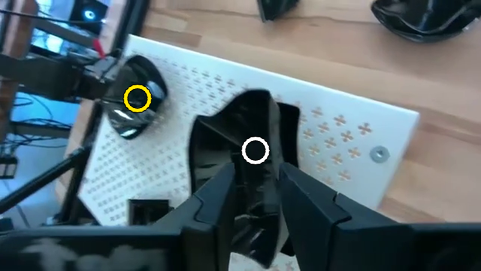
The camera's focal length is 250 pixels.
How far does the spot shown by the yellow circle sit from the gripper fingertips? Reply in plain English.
Measured from the fingertips, the spot shown by the yellow circle is 187 millimeters away.
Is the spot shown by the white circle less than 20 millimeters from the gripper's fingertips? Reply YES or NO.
NO
